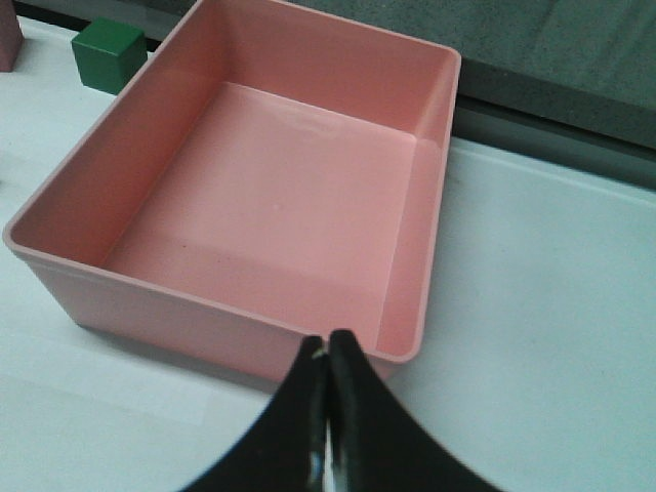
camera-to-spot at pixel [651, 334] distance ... 17 inches.
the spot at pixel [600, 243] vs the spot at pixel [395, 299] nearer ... The spot at pixel [395, 299].
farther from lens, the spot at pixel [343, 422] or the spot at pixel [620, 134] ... The spot at pixel [620, 134].
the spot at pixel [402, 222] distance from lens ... 18 inches.
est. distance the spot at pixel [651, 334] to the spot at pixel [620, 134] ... 8 inches.
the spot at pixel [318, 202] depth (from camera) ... 18 inches.
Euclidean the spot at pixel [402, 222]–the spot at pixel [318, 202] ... 3 inches.
